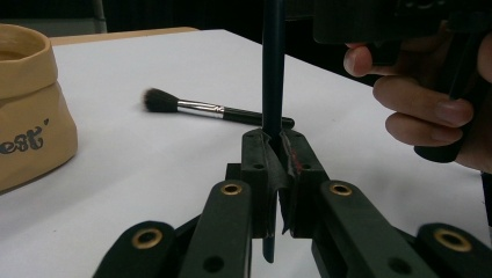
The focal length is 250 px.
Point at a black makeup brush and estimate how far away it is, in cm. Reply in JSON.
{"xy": [161, 101], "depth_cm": 24.0}
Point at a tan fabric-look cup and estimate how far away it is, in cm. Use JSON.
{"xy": [38, 130], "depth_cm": 14.4}
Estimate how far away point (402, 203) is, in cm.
20.5
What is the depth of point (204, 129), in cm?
23.9
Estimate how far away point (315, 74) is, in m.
0.42
